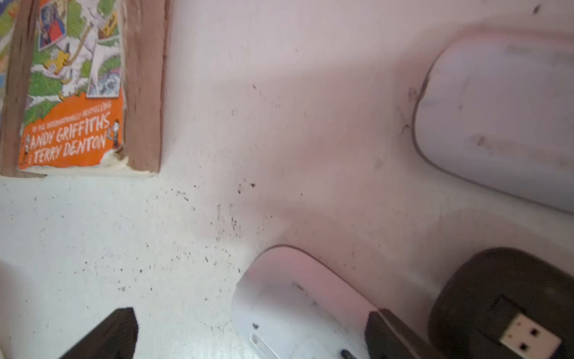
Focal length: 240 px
Taking depth into account, what's the distance between the upside-down white mouse located at column 299, row 325 and the point at column 276, row 354? (Unit: cm) Answer in JSON.
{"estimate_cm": 1.8}
Tell me the distance from the camera to the upside-down white mouse located at column 299, row 325. (Unit: cm) Answer in JSON.
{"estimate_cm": 11.2}
Report the point-to-point distance between the point at column 403, row 318 and the point at column 295, row 357. (Unit: cm) Answer in JSON.
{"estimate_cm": 5.6}
